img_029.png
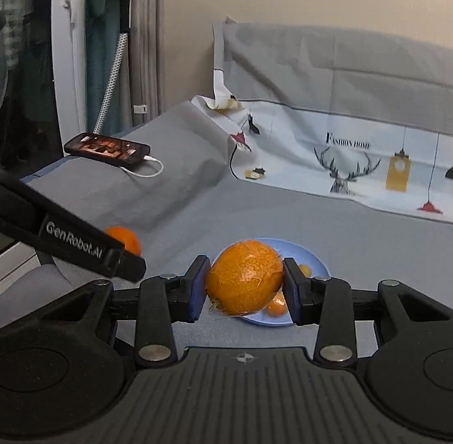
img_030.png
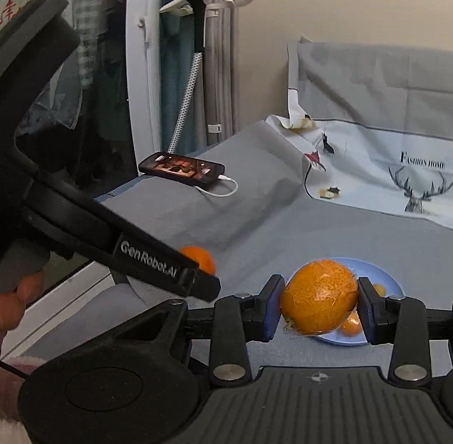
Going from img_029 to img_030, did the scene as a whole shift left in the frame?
no
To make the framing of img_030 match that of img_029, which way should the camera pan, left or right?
right
